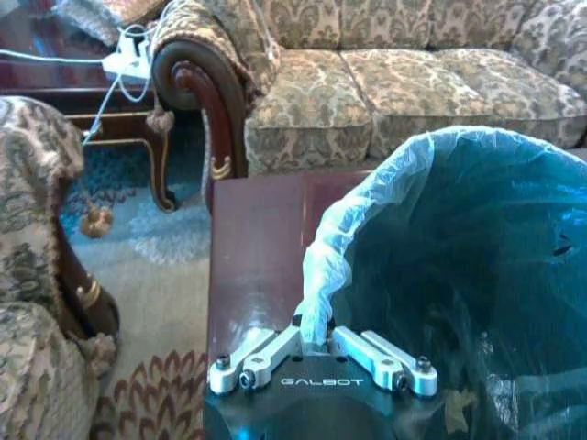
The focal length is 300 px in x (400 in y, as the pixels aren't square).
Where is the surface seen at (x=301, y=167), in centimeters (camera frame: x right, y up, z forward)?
(0.7, 16.9, 122.0)

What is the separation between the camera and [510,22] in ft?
5.48

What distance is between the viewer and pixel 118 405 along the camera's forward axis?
930 mm

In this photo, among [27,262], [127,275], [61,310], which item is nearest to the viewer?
[27,262]

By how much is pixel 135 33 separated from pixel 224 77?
1.284 ft

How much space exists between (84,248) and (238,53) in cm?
91.4

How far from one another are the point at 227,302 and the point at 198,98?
0.71m

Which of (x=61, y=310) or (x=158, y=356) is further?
(x=158, y=356)

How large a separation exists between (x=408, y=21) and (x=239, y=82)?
1.03m

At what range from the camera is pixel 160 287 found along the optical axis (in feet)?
3.88

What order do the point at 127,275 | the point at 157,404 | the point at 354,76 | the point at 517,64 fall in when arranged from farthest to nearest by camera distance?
the point at 517,64, the point at 354,76, the point at 127,275, the point at 157,404

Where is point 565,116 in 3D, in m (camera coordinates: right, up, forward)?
(1.181, 0.349, 1.310)

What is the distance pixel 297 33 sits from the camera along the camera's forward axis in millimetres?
1508

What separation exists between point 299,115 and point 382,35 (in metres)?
0.77

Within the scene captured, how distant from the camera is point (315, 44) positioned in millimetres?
1544

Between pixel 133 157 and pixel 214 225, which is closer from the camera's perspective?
pixel 214 225

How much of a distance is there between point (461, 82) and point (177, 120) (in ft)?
4.24

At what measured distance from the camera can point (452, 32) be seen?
1639mm

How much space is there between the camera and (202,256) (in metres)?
1.28

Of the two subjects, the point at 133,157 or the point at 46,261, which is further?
the point at 133,157

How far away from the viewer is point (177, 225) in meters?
1.37

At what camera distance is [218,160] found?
1.19 meters

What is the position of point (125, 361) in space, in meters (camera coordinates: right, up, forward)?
(-0.604, -0.363, 1.009)
